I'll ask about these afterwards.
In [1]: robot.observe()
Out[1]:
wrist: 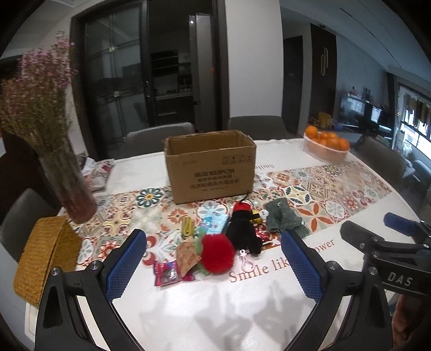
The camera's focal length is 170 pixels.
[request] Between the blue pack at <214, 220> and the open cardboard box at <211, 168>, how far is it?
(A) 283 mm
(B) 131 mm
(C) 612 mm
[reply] (B) 131 mm
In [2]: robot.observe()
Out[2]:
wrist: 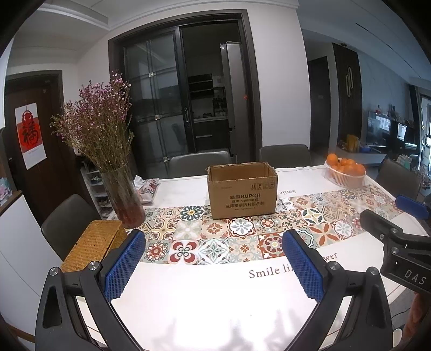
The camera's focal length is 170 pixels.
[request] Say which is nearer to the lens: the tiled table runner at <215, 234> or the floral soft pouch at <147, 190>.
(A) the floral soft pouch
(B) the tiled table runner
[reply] (B) the tiled table runner
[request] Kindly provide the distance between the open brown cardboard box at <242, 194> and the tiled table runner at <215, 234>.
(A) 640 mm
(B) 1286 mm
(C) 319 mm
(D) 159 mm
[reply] (D) 159 mm
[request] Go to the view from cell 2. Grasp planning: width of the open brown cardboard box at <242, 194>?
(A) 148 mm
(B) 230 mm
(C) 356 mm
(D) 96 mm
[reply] (B) 230 mm
